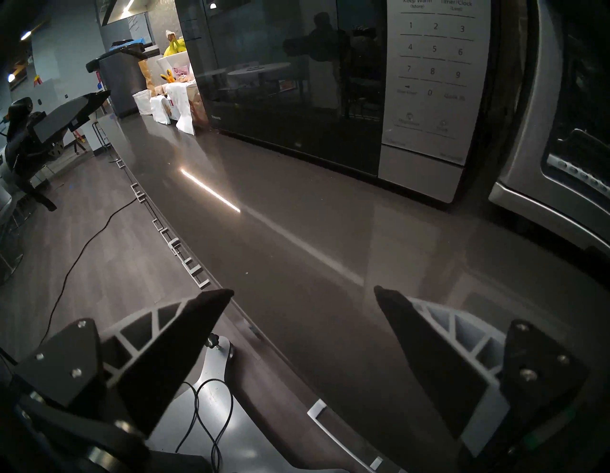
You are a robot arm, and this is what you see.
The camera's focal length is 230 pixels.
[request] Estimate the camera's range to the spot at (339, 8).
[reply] The camera is 7.1 inches from the spot at (339, 8).
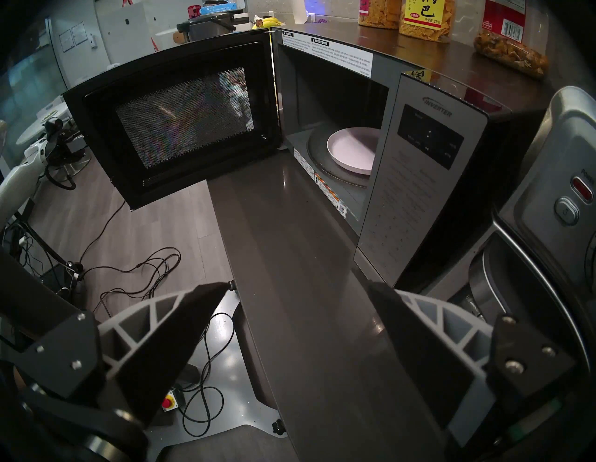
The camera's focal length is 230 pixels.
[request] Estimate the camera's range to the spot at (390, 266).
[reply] The camera is 11.4 inches from the spot at (390, 266).
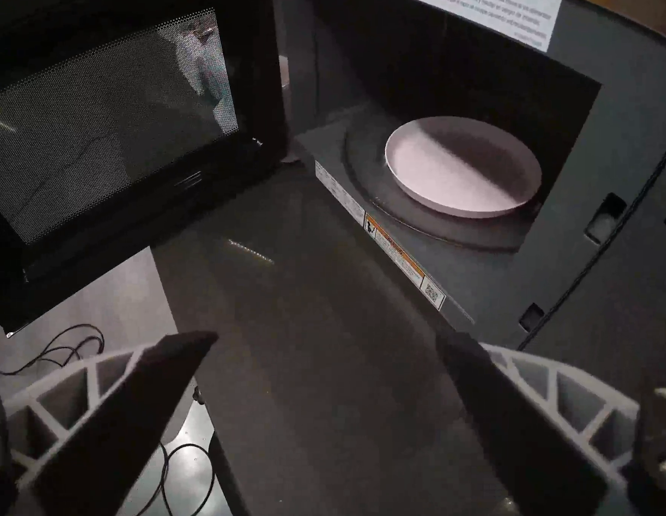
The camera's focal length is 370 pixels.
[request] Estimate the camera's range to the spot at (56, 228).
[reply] The camera is 13.9 inches from the spot at (56, 228).
